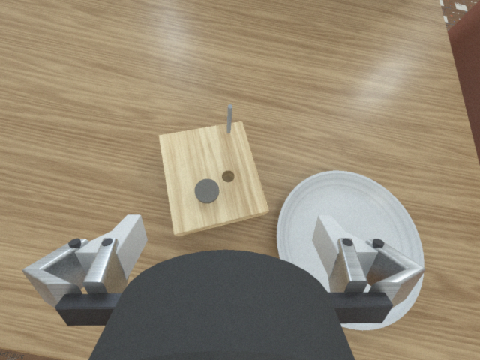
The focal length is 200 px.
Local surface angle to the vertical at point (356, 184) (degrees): 52
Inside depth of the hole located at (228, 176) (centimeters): 1.8
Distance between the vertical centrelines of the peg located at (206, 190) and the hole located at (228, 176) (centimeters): 2.9
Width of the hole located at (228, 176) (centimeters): 1.4
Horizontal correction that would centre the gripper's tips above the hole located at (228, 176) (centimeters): 6.7
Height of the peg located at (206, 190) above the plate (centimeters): 0.7
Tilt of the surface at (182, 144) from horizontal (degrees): 0
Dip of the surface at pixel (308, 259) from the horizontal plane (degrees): 0
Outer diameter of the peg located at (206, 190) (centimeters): 2.6
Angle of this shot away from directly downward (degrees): 20
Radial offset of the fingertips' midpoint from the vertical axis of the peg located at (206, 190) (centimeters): 5.3
